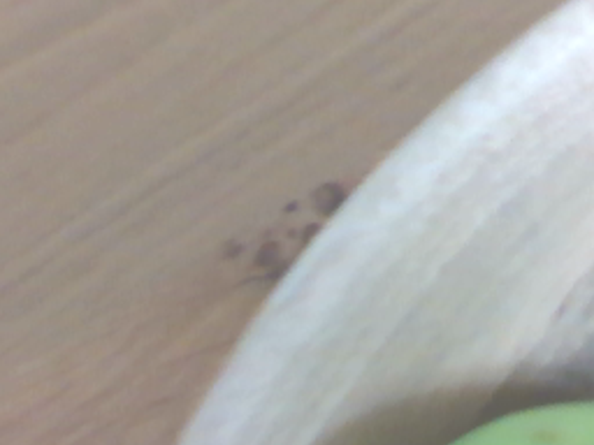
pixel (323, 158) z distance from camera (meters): 0.294
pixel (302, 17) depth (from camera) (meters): 0.299
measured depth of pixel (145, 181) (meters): 0.300
